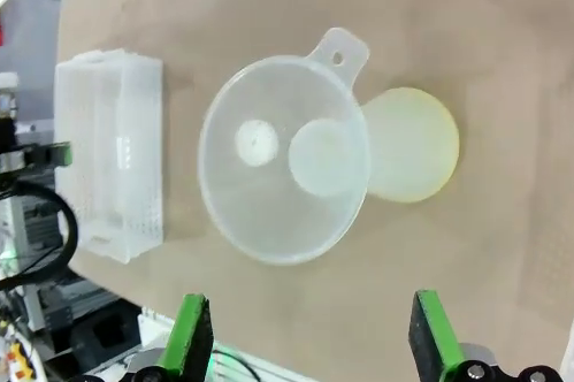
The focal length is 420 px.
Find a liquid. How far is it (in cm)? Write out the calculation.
Position in the image: (421, 146)
Edges: (407, 88), (417, 201)
Size in pixels = sqrt((417 - 407)**2 + (201 - 88)**2) = 113 px
Real size ~ 10.4 cm
Distance = focal length * real size / size in pixels = 420 * 10.4 / 113 = 38.7 cm
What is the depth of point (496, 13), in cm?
31.4
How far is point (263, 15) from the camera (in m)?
0.443
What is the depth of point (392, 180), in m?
0.379
